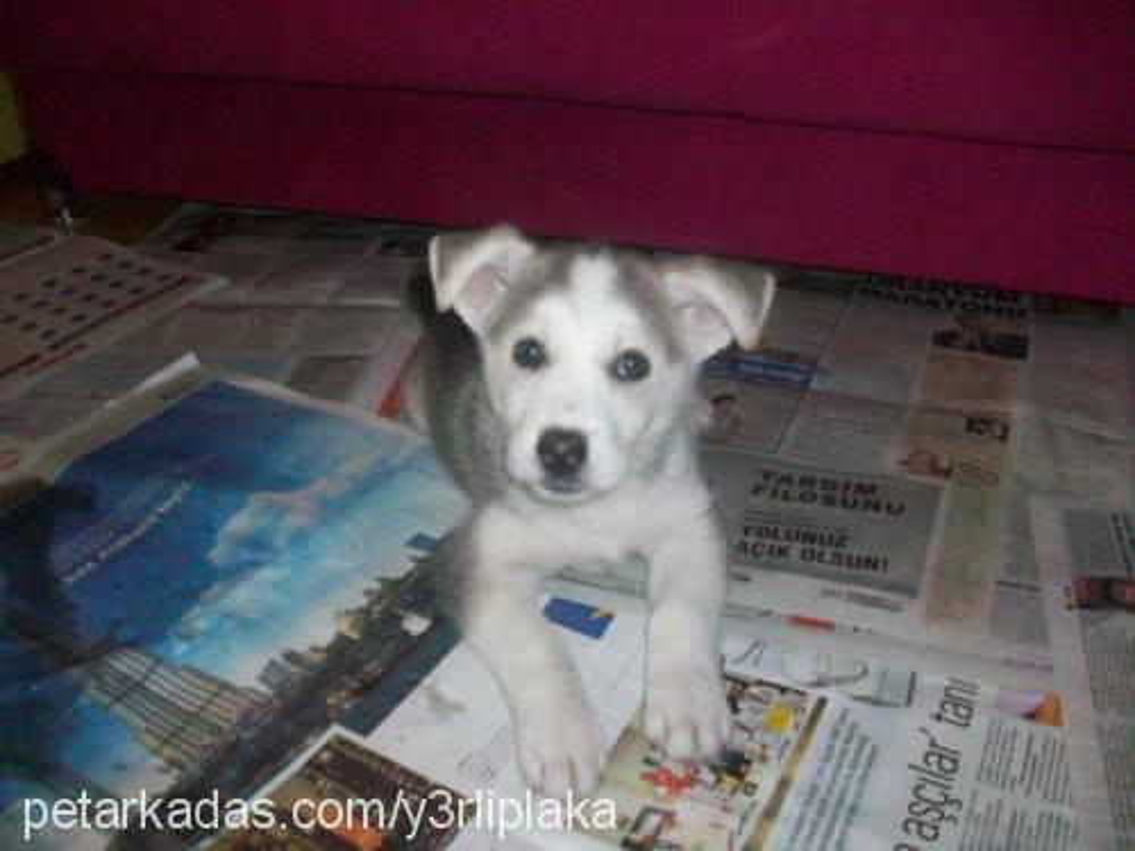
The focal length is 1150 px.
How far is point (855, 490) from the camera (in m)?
0.72
